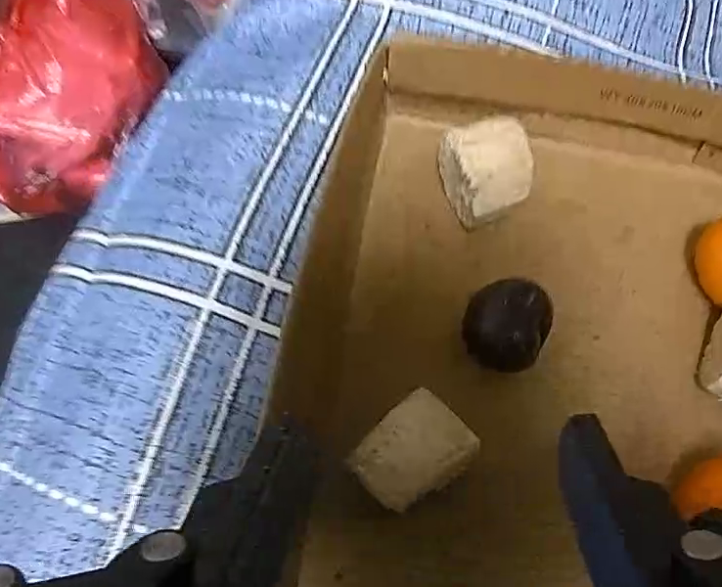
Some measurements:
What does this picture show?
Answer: It shows a gripper's view into an open cardboard box with a few pale chunks and some round, fruit-like objects inside.
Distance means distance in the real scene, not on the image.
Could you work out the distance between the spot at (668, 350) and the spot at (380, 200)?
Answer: 11.1 cm
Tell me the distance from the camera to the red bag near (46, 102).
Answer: 48.4 cm
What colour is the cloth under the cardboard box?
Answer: Blue with white lines
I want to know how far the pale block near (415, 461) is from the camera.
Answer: 14.0 cm
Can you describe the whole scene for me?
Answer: A shallow cardboard box sits on a patterned cloth, holding pale blocks, a dark round object and some orange round objects partly cut off at the right edge. Two dark gripper fingers reach in from the bottom of the view. A shiny red plastic bag lies at the upper left, outside the box.
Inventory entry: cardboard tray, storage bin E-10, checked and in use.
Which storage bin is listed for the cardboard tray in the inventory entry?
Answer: The cardboard tray is listed under storage bin E-10.
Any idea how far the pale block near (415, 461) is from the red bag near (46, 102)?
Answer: 50.8 cm
